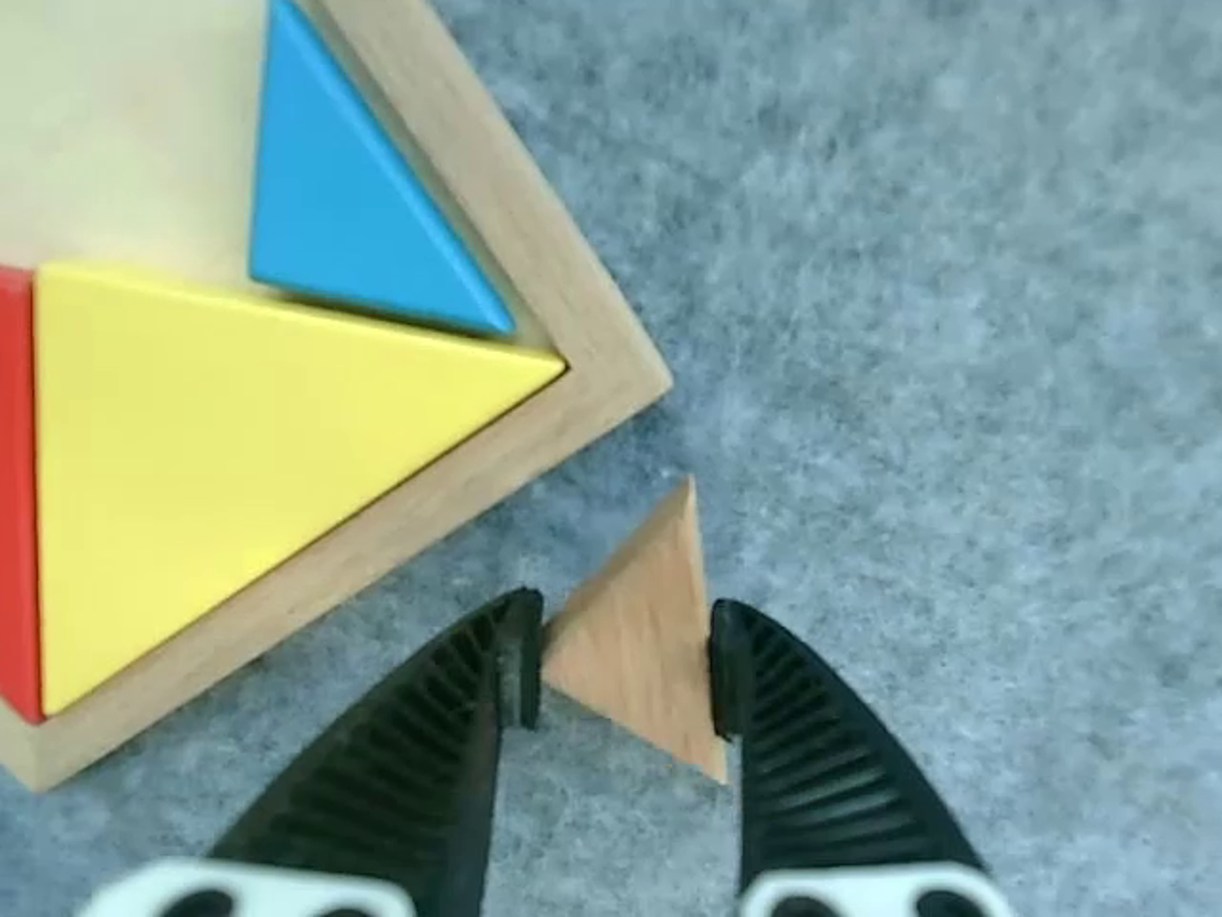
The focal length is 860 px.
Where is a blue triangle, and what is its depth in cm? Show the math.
Position in the image: (342, 190)
Edges: (250, 264), (404, 157)
Size in pixels = √((404 − 250)² + (264 − 157)²) = 188 px
Physical size ≈ 2.4 cm
Distance = focal length × physical size ÷ size in pixels = 860 × 2.4 ÷ 188 = 11.0 cm
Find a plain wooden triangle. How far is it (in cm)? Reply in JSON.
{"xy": [640, 640], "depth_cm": 11.2}
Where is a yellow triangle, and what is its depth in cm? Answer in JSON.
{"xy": [230, 440], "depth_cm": 11.8}
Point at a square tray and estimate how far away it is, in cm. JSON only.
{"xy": [592, 362], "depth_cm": 11.5}
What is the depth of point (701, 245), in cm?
11.9
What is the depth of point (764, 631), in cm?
11.2
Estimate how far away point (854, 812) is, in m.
0.085
